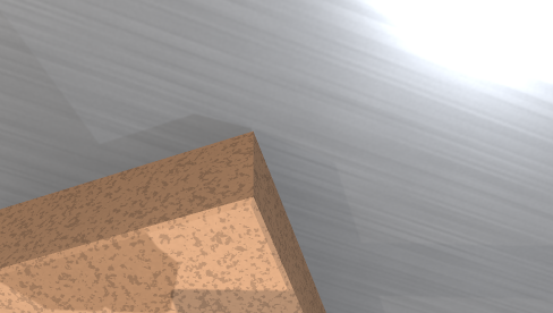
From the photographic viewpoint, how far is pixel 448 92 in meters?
0.116

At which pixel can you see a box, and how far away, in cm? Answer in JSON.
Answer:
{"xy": [169, 278], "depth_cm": 10.7}

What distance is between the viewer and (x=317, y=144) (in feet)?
0.397

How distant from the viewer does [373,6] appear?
107 mm

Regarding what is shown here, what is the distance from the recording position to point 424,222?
0.132 m

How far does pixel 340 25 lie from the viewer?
4.26 inches
